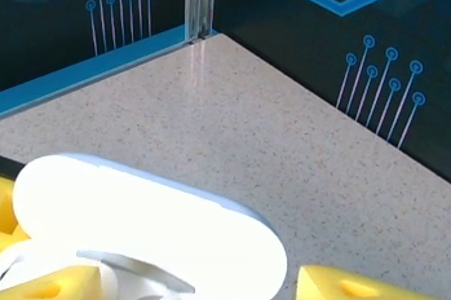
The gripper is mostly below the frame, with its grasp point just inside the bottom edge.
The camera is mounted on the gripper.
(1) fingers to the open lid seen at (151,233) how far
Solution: roughly 2 cm
